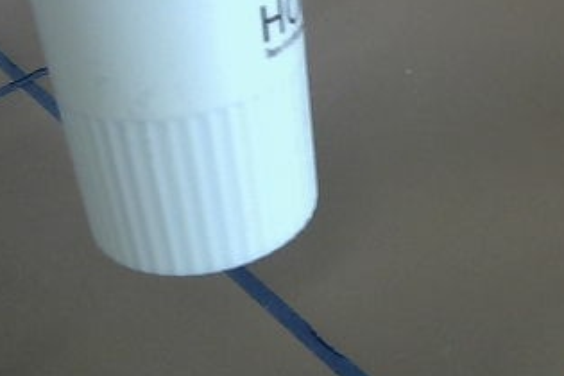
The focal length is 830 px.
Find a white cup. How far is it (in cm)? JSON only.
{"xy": [172, 42], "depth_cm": 22.7}
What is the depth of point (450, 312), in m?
0.421
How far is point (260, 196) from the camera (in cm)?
25.4
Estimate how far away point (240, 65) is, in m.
0.236
